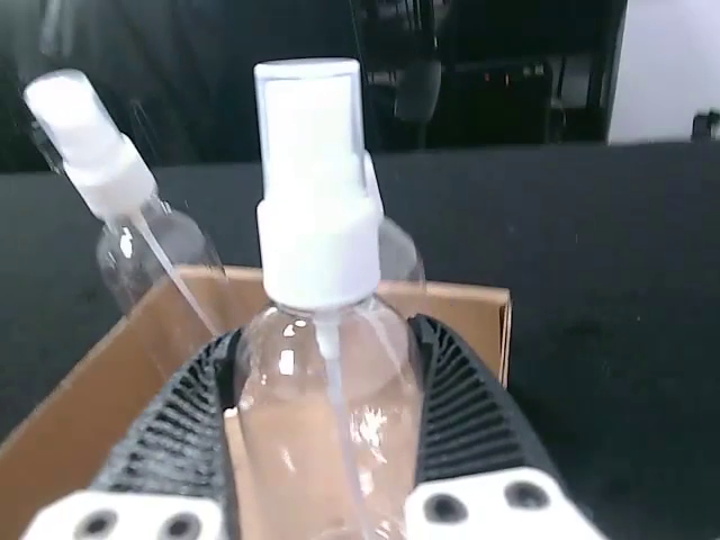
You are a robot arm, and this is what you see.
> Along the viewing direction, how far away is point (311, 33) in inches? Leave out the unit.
23.4
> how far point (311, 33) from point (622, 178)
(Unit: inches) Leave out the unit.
16.5
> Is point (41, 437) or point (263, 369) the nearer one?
point (263, 369)
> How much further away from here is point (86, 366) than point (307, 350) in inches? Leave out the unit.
3.3
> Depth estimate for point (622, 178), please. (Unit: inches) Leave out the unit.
12.0
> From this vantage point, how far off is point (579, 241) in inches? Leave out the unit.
10.5
